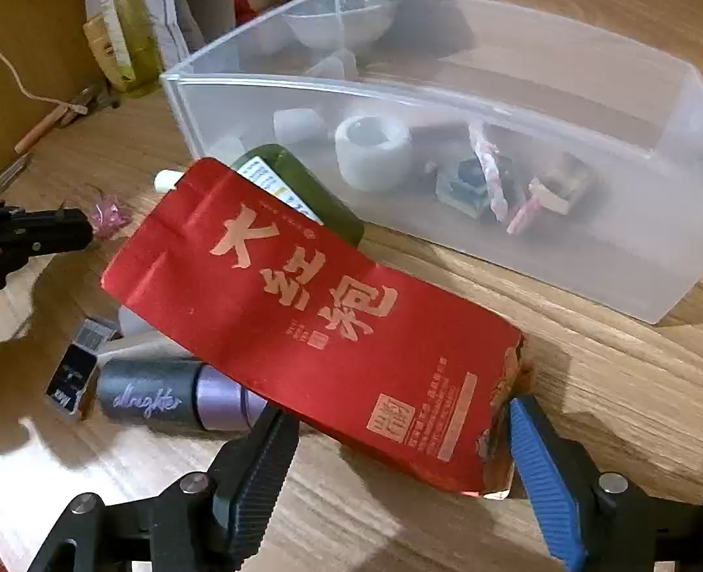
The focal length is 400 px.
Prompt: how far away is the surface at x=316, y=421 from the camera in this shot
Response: 99 mm

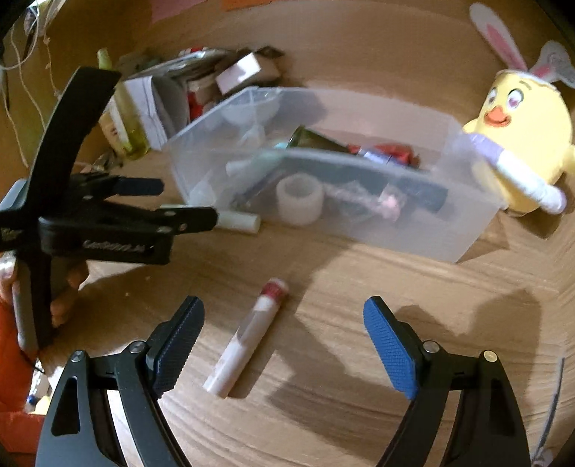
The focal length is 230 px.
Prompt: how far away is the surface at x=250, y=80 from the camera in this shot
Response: 275 mm

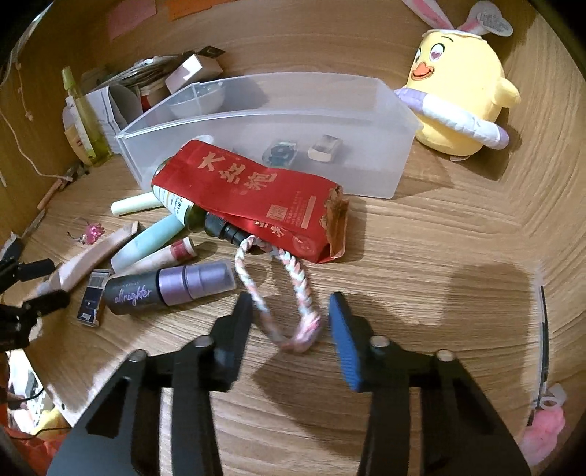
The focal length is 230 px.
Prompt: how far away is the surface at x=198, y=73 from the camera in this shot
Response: 253 mm

